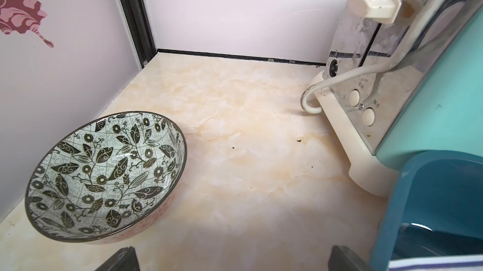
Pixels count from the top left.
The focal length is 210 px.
<question>Would telling the robot to swing its gripper rightward in the camera frame send it away from it or toward it, with respect to the toaster at x=419, y=85?</question>
<answer>Toward it.</answer>
<question>Suppose the image were accidentally flipped top-to-bottom. On which side of centre would the toaster at x=419, y=85 then be, left or right?</question>
<answer>Right.</answer>
